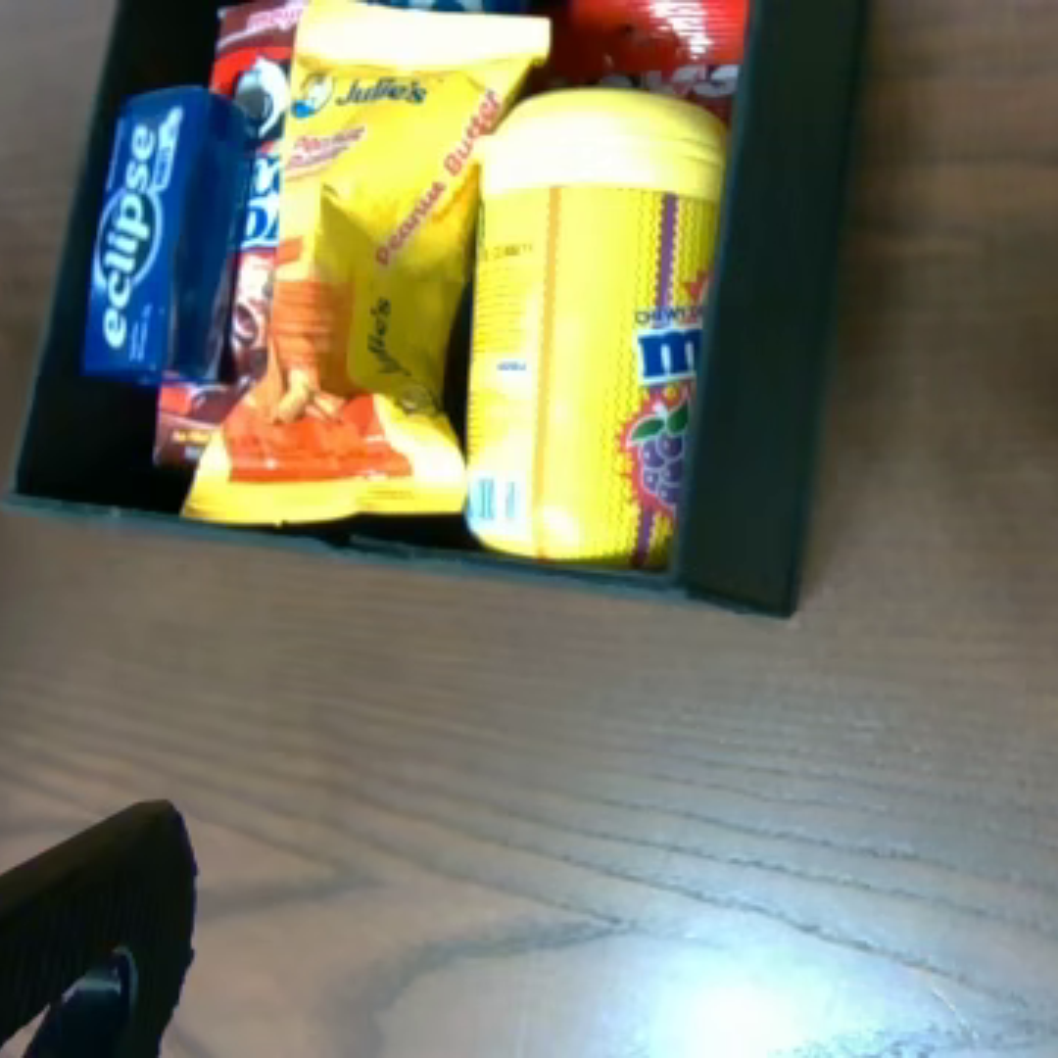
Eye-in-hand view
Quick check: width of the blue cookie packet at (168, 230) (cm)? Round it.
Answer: 4 centimetres
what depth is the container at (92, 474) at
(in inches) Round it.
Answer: 11 inches
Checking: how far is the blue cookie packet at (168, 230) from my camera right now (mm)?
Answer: 251 millimetres
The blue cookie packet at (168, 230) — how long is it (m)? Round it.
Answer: 0.08 metres
